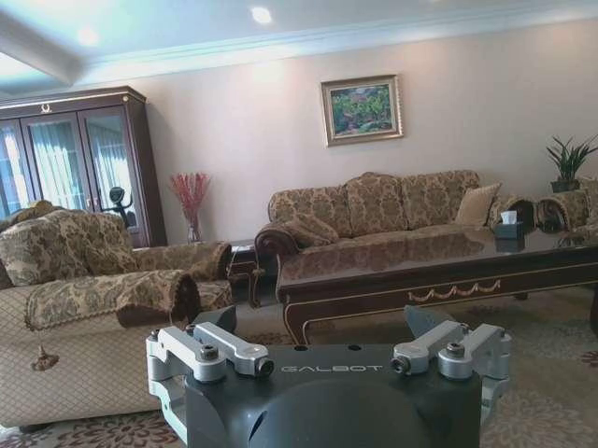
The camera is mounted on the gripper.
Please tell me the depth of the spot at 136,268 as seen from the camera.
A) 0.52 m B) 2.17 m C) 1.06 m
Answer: B)
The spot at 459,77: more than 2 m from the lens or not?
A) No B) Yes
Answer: B)
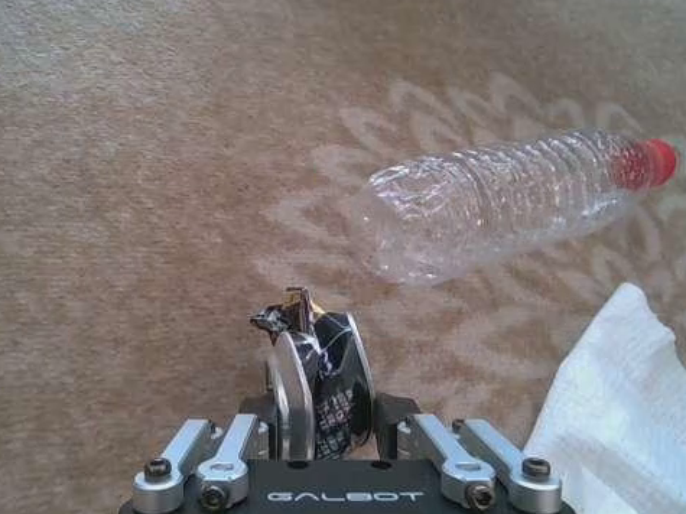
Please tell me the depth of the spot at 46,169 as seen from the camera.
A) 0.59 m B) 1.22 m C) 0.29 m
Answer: C)
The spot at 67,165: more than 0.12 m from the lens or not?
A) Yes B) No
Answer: A)
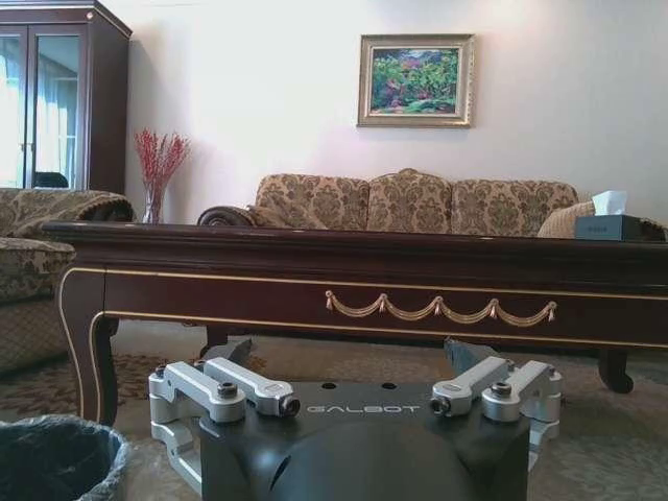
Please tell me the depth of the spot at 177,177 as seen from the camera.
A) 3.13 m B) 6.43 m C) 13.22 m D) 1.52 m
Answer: A)
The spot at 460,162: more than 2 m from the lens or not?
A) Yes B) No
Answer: A)
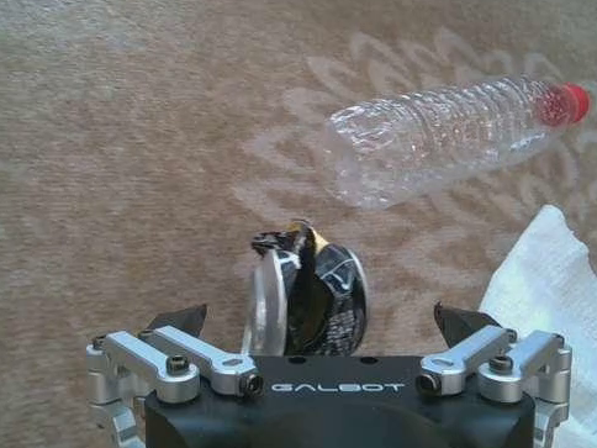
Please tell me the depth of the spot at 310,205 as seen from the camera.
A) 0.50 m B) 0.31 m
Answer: B)
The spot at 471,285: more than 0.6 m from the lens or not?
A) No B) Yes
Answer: A)
